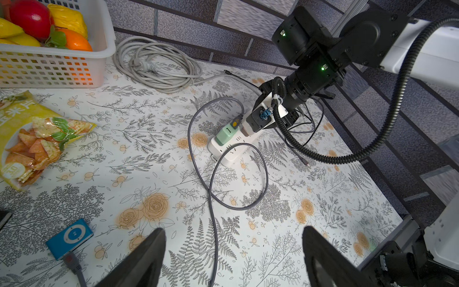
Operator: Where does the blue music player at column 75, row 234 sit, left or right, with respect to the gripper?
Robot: Left.
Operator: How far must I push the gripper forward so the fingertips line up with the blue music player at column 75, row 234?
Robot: 83 mm.
